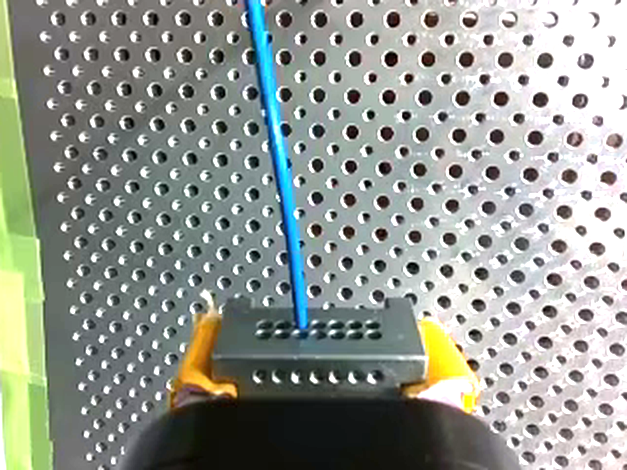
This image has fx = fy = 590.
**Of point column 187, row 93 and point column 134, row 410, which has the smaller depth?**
The nearer one is point column 187, row 93.

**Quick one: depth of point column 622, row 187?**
Roughly 32.3cm from the viewpoint.

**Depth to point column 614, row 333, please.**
Roughly 34.4cm from the viewpoint.

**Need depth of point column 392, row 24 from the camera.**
About 32.6cm.

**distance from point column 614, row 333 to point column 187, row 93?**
Roughly 29.0cm.

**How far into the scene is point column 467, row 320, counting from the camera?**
Its depth is about 35.9cm.

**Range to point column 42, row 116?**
Depth: 37.8cm.

